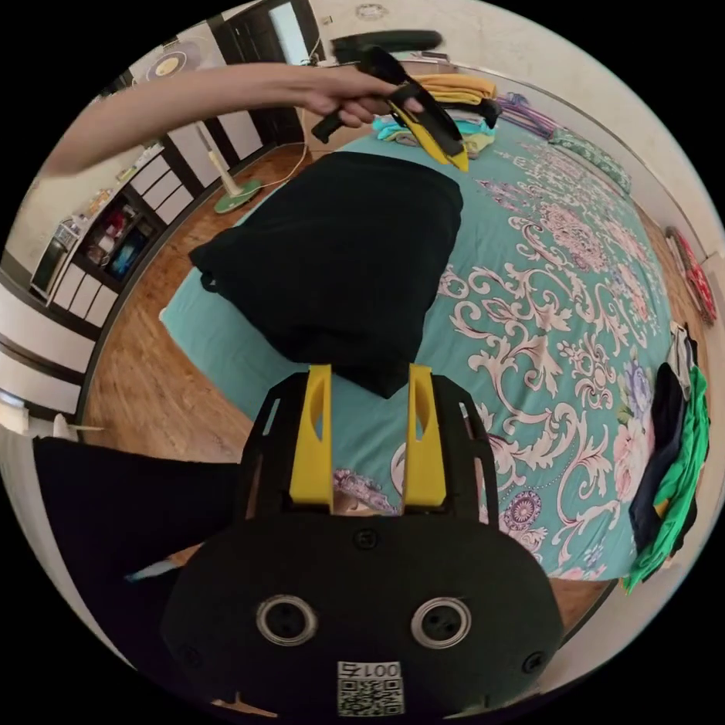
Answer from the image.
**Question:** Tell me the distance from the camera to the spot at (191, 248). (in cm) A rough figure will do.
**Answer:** From where the picture was taken, the spot at (191, 248) is about 126 centimetres away.

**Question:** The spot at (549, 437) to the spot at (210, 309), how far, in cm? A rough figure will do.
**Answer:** The distance from the spot at (549, 437) to the spot at (210, 309) is 52 centimetres.

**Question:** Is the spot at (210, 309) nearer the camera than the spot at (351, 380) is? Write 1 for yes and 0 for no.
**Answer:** 0

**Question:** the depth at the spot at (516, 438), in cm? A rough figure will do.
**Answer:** Looking through the camera, the spot at (516, 438) is about 20 centimetres away.

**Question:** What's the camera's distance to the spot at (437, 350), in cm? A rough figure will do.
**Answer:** The distance from the camera to the spot at (437, 350) comes out to 25 centimetres.

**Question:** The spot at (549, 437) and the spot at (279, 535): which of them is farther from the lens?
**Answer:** Looking at the spot at (549, 437) and the spot at (279, 535), the one further back is the spot at (549, 437).

